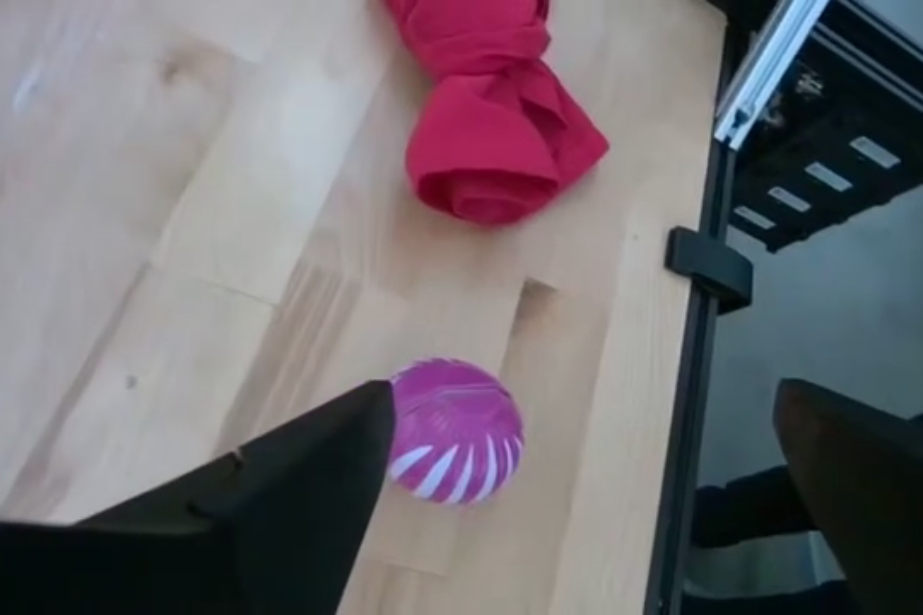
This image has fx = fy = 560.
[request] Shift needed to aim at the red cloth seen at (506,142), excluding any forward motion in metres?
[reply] left: 0.023; up: 0.044
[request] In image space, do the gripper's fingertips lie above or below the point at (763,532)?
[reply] above
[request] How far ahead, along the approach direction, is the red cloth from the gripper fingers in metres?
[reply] 0.132
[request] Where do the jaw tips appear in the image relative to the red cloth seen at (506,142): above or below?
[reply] below
